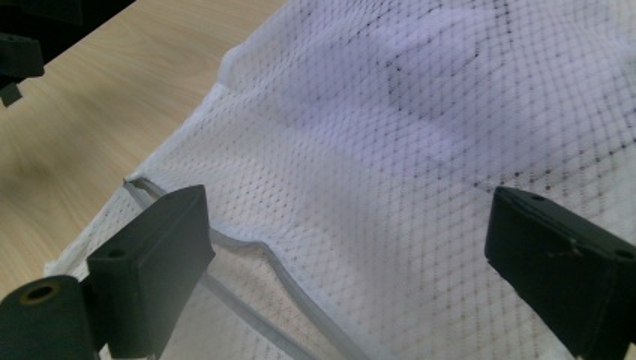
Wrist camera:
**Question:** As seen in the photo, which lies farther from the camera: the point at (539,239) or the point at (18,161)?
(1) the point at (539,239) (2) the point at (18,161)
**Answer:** (2) the point at (18,161)

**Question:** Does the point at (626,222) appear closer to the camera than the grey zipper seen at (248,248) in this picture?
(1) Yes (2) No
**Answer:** (1) Yes

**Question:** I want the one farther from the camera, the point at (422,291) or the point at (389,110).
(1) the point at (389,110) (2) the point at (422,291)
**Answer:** (1) the point at (389,110)

